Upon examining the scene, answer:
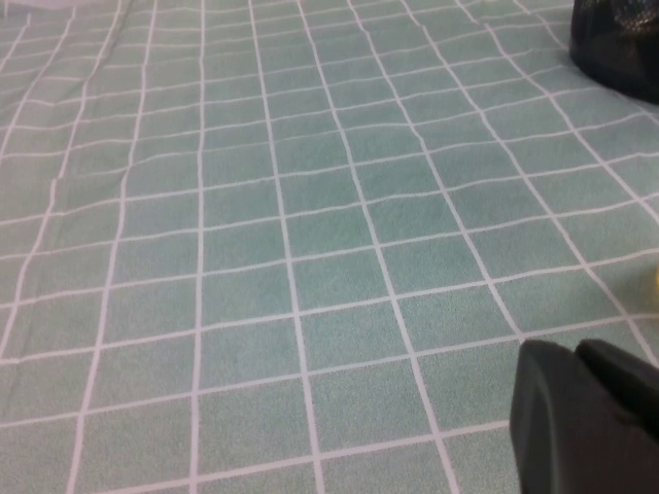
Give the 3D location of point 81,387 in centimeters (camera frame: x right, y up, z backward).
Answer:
(-10.8, -5.9, -27.8)

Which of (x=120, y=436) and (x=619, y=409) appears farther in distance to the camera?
(x=120, y=436)

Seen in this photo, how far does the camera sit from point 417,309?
292 millimetres

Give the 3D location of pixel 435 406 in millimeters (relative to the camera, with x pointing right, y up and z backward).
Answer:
(44, -61, -252)

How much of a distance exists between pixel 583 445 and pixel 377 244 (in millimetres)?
255

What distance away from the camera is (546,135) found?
1.278ft

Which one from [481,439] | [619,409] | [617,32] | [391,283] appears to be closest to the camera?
[619,409]

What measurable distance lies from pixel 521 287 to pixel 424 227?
6.4 centimetres

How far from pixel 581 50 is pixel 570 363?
408 millimetres

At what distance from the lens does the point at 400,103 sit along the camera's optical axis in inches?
17.27

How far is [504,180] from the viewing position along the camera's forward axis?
35.9cm

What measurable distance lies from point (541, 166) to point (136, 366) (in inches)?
9.83

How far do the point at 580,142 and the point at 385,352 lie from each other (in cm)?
20.0

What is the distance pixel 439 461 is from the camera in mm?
234

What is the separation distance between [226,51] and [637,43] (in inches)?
12.47

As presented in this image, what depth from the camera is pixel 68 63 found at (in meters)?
0.548

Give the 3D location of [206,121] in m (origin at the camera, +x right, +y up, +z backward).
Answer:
(-0.085, 0.096, -0.447)

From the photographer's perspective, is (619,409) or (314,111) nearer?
(619,409)

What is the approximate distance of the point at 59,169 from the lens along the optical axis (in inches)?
16.44

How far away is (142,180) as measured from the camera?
0.398 m

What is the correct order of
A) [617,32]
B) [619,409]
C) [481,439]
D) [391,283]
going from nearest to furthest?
[619,409], [481,439], [391,283], [617,32]

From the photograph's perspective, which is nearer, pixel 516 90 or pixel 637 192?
pixel 637 192

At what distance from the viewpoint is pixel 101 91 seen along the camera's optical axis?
19.70 inches
